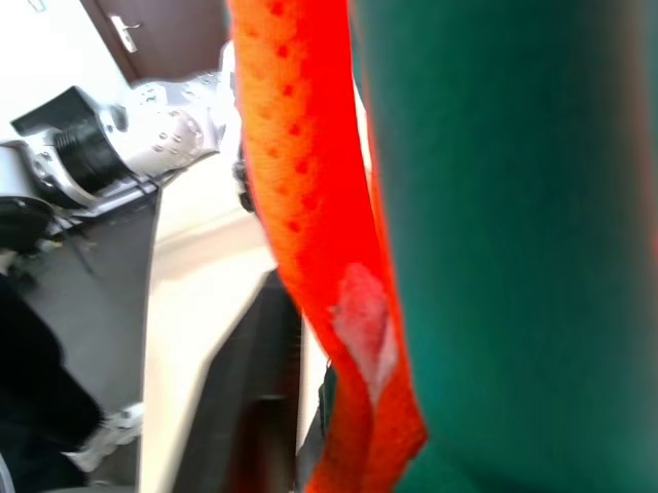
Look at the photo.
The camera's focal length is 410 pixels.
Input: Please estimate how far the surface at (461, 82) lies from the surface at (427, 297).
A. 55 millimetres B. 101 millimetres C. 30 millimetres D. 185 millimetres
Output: C
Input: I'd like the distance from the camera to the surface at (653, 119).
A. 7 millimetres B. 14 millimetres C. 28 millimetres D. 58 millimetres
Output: D
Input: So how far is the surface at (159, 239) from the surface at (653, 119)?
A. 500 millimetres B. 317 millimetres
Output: A
